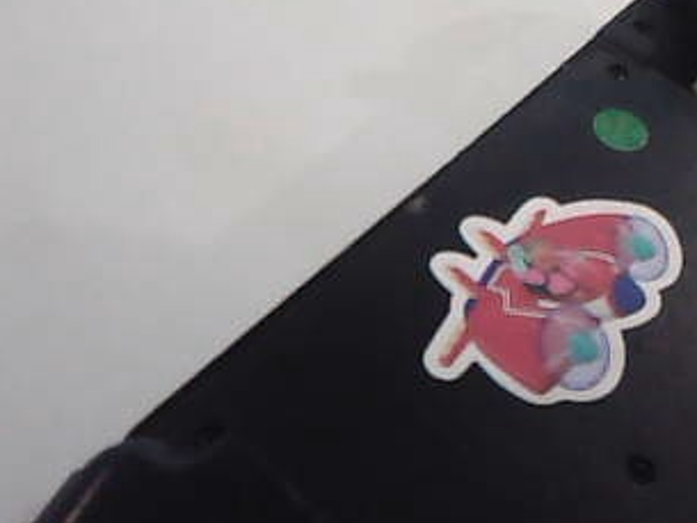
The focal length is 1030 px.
Estimate how far the point at (90, 389) lies from the point at (188, 476) in the physical scene.
roughly 1.7 inches
Please report the distance between the lens and the point at (551, 147).
roughly 7.1 inches
Which is the more distant of the point at (90, 389) and the point at (325, 67)?
the point at (325, 67)
The point at (467, 204) vs the point at (188, 476), which is nearer the lens?
the point at (188, 476)
What is the direct line distance between the point at (467, 204) and the point at (35, 279)?
roughly 2.9 inches
